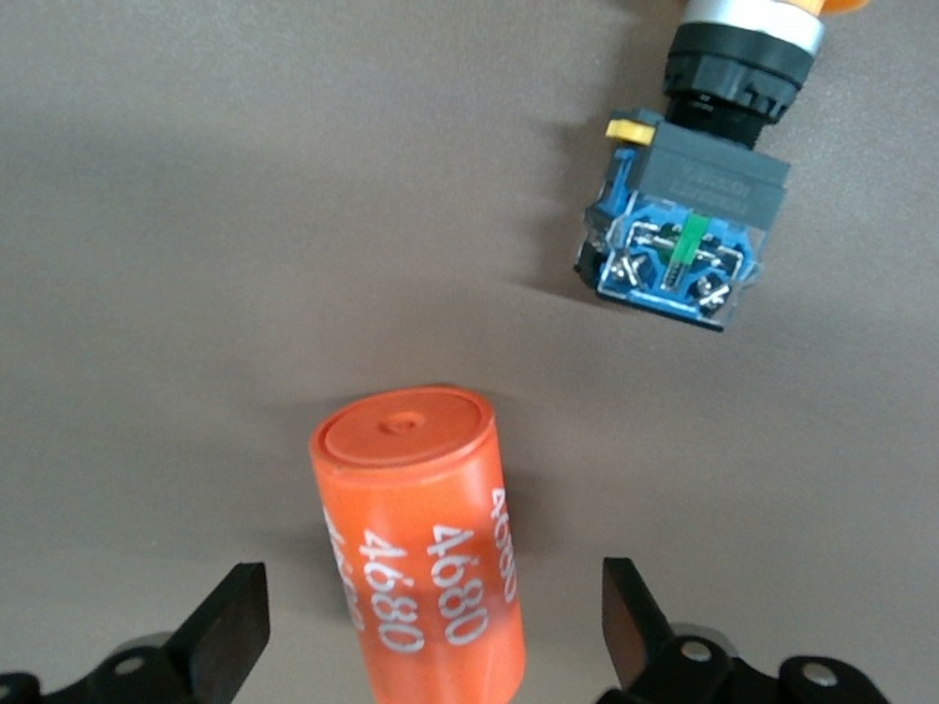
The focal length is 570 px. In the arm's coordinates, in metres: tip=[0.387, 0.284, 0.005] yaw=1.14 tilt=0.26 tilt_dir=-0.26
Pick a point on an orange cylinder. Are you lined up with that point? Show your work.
Orange cylinder: pixel (426, 550)
Spot straight below the gripper: (438, 573)
Gap right in the picture ≈ -0.001 m
Gap up in the picture ≈ 0.029 m
Picture right, in the arm's axes = (cos(yaw), sin(yaw)) = (cos(1.14), sin(1.14)) = (0.418, 0.909)
Picture up, in the arm's axes = (-sin(yaw), cos(yaw)) = (-0.909, 0.418)
Move = gap right × picture right + gap up × picture up = -0.001 × (0.418, 0.909) + 0.029 × (-0.909, 0.418) = (-0.027, 0.011) m
Goal = tip + move = (0.387, 0.284) + (-0.027, 0.011) = (0.360, 0.295) m
Distance to move = √((-0.027)² + 0.011²) = 0.029 m
Lined up (within 0.02 m)? 0.029 ≥ 0.02, so no
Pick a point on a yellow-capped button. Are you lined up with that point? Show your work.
Yellow-capped button: pixel (690, 220)
Spot straight below the gripper: (438, 573)
Gap right in the picture ≈ 0.059 m
Gap up in the picture ≈ 0.100 m
Picture right, in the arm's axes = (cos(yaw), sin(yaw)) = (cos(1.14), sin(1.14)) = (0.418, 0.909)
Picture up, in the arm's axes = (-sin(yaw), cos(yaw)) = (-0.909, 0.418)
Move = gap right × picture right + gap up × picture up = 0.059 × (0.418, 0.909) + 0.100 × (-0.909, 0.418) = (-0.066, 0.095) m
Goal = tip + move = (0.387, 0.284) + (-0.066, 0.095) = (0.321, 0.379) m
Distance to move = √((-0.066)² + 0.095²) = 0.116 m
Lined up (within 0.02 m)? 0.116 ≥ 0.02, so no
